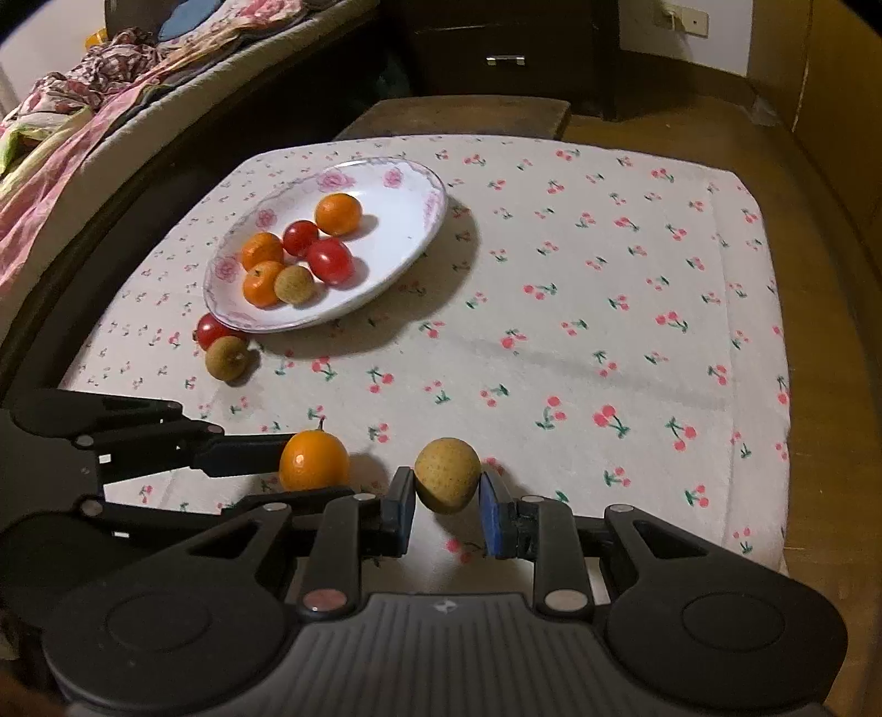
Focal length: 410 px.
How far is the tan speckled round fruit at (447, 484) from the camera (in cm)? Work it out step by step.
Real size ≈ 2.7 cm
Endpoints: (447, 438), (447, 513)
Size in the image = 513 - 438 = 75 px
Depth = focal length × real size / size in the image = 410 × 2.7 / 75 = 14.8 cm
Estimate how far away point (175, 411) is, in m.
0.163
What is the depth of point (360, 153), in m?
0.375
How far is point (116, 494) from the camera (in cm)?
22.2
